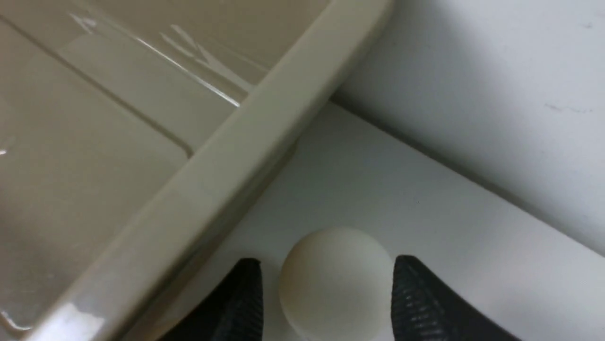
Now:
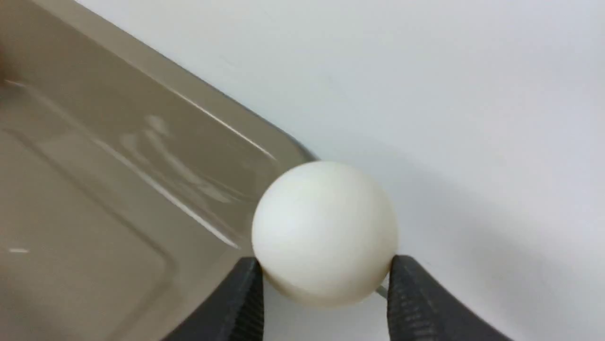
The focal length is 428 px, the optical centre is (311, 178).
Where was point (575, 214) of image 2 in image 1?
out of view
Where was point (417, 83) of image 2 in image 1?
out of view
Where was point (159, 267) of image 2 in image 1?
[148, 155]
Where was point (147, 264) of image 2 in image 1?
[133, 152]
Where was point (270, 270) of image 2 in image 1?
moved
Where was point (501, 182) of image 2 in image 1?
out of view
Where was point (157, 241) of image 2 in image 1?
[143, 123]
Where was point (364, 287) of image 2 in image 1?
moved
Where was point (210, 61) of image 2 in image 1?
out of view
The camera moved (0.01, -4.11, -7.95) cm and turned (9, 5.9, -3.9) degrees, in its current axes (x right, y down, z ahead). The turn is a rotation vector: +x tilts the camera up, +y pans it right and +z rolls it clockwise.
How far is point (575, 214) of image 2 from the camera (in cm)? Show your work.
Match in image 1: out of view, so can't triangulate
Estimated depth ≈ 13.5 cm
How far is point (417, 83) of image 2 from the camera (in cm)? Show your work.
Match in image 1: out of view, so can't triangulate
Estimated depth ≈ 13.6 cm
